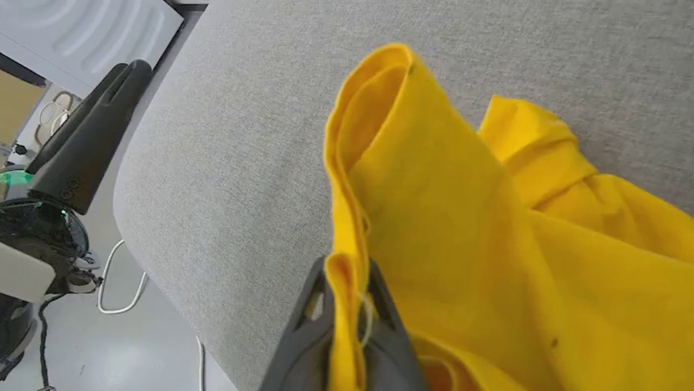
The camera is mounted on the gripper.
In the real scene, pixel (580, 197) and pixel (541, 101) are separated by six centimetres, point to point.
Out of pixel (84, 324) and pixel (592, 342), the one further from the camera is pixel (84, 324).
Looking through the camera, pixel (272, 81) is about thirty-four centimetres away.
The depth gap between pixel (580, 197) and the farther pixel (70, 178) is three centimetres.
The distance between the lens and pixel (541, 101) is nineteen centimetres.
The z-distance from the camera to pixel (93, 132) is nineteen centimetres.
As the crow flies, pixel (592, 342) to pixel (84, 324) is one hundred sixty-one centimetres.
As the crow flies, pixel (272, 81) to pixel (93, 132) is seventeen centimetres.
